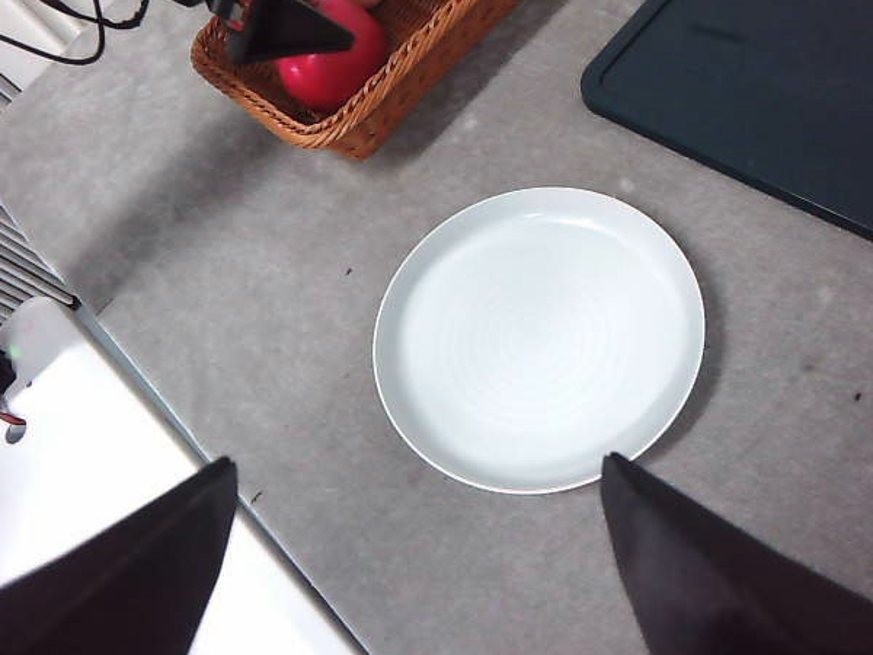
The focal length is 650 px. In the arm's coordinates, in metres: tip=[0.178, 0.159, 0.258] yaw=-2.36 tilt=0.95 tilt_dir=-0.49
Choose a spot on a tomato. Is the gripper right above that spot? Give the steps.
Tomato: pixel (328, 58)
Spot straight below the gripper: (602, 611)
Error right in the image ~ -0.127 m
Error up in the image ~ 0.342 m
Image right, in the arm's axes = (cos(yaw), sin(yaw)) = (cos(-2.36), sin(-2.36)) = (-0.710, -0.704)
Image up, in the arm's axes = (-sin(yaw), cos(yaw)) = (0.704, -0.710)
Move = error right * image right + error up * image up = -0.127 * (-0.710, -0.704) + 0.342 * (0.704, -0.710) = (0.331, -0.153) m
Goal = tip + move = (0.178, 0.159) + (0.331, -0.153) = (0.509, 0.006) m
Distance to move = sqrt(0.331**2 + (-0.153)**2) = 0.365 m
Lined up (within 0.02 m)? 0.365 >= 0.02, so no
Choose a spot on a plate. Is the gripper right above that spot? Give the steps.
Plate: pixel (539, 336)
Spot straight below the gripper: (602, 611)
Error right in the image ~ -0.015 m
Error up in the image ~ 0.144 m
Image right, in the arm's axes = (cos(yaw), sin(yaw)) = (cos(-2.36), sin(-2.36)) = (-0.710, -0.704)
Image up, in the arm's axes = (-sin(yaw), cos(yaw)) = (0.704, -0.710)
Move = error right * image right + error up * image up = -0.015 * (-0.710, -0.704) + 0.144 * (0.704, -0.710) = (0.112, -0.092) m
Goal = tip + move = (0.178, 0.159) + (0.112, -0.092) = (0.290, 0.067) m
Distance to move = sqrt(0.112**2 + (-0.092)**2) = 0.145 m
Lined up (within 0.02 m)? 0.145 >= 0.02, so no
